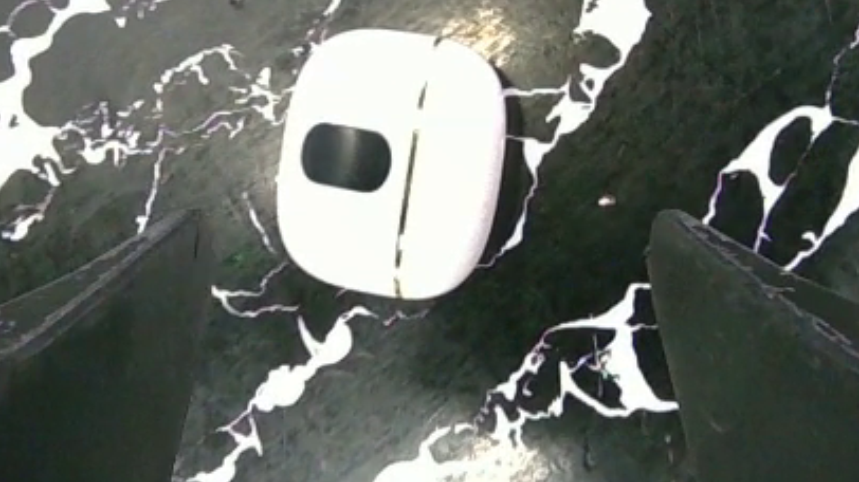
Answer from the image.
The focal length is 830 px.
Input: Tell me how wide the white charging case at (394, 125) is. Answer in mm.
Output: I'd say 44 mm.
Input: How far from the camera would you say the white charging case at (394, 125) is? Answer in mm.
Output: That's 161 mm.
